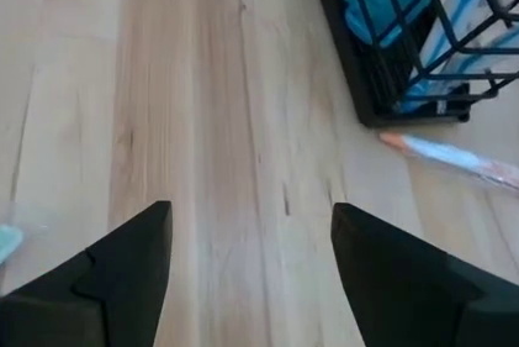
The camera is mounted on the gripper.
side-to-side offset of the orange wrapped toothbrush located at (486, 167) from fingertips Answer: 16.2 centimeters to the right.
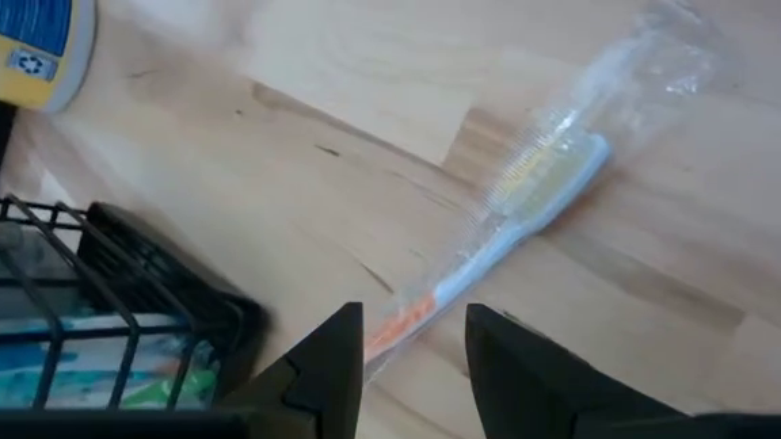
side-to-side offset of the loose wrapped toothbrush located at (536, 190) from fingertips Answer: 3.8 centimeters to the right.
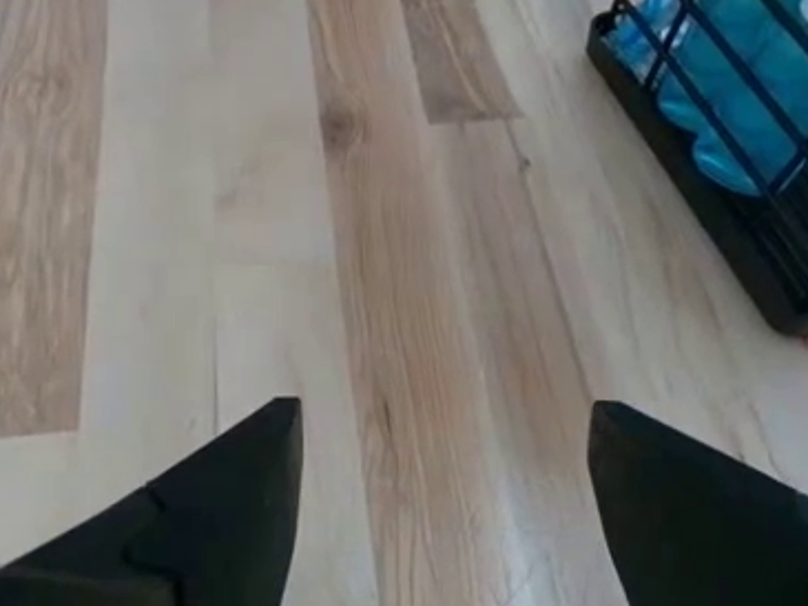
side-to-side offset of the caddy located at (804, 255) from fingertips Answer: 13.4 centimeters to the right.
